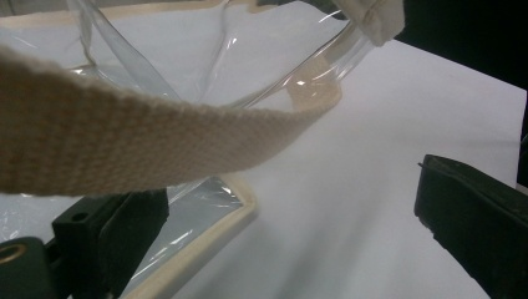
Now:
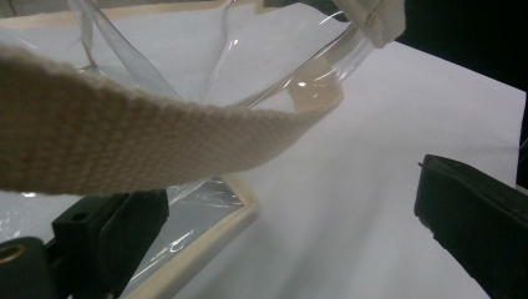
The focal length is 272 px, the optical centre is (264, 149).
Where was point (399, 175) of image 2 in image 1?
[398, 173]
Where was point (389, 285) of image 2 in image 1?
[388, 285]
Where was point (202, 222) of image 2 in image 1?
[201, 222]
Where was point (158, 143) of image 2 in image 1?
[151, 144]
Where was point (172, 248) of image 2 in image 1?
[171, 248]
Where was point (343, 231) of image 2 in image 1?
[342, 230]
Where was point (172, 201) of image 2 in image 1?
[170, 201]
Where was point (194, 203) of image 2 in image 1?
[193, 203]
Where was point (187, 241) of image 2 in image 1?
[186, 240]
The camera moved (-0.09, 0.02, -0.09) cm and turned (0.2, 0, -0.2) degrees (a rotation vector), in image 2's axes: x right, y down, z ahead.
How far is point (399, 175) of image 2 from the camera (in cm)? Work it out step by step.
Same point in image 1: (398, 173)
Lens distortion: small
Without the rotation = (398, 173) rotated by (-0.2, 0, 0.2) degrees = (398, 174)
Parallax in x = 398 - 399 = -1 px, too small to triangulate
Depth by eye: about 24.4 cm
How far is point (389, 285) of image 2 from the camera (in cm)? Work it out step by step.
Same point in image 1: (388, 285)
Lens distortion: small
Without the rotation = (388, 285) rotated by (-0.2, 0, 0.2) degrees = (388, 287)
Parallax in y = 287 - 285 = 2 px, too small to triangulate
Depth by eye: about 16.5 cm
